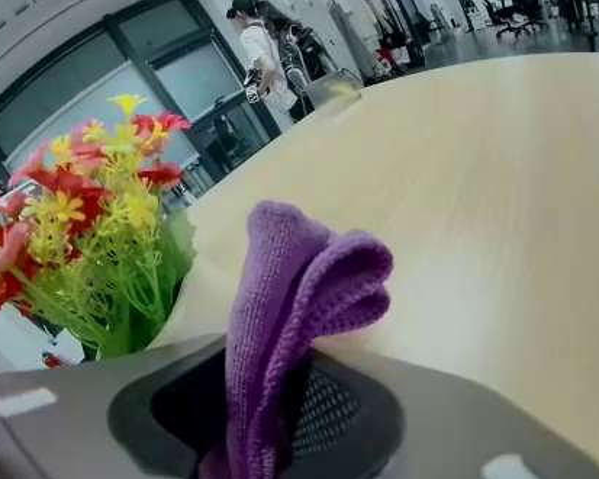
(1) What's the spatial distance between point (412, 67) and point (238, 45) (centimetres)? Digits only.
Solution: 264.9
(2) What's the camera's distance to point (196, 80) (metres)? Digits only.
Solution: 1.917
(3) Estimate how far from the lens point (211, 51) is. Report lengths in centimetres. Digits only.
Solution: 189.8
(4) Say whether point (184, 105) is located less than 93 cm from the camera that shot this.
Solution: No.
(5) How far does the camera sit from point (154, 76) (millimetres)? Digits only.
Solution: 1590
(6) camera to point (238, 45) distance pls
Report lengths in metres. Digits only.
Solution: 1.834
